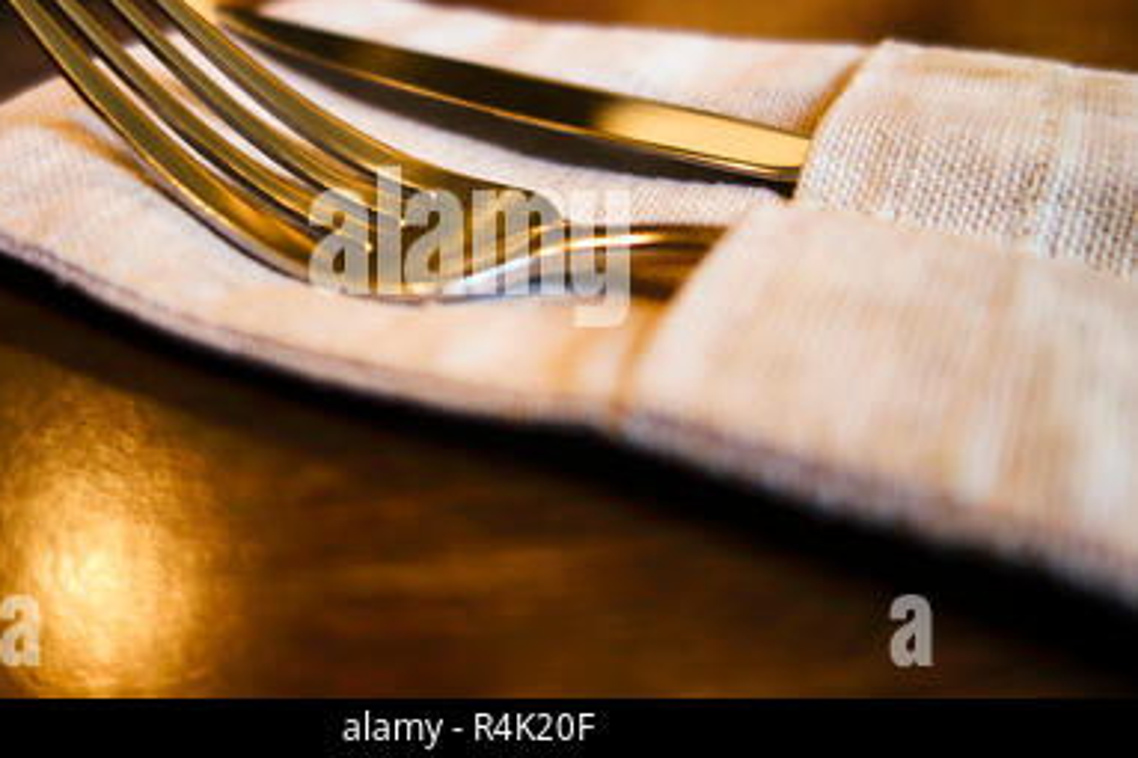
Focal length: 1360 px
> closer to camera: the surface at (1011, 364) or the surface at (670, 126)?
surface at (1011, 364)
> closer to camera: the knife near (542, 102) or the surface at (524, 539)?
surface at (524, 539)
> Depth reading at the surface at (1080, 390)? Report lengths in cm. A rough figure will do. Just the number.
12
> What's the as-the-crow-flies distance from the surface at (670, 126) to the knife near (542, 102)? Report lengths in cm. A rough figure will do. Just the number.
2
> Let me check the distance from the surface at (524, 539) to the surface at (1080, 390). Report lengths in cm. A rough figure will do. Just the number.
5
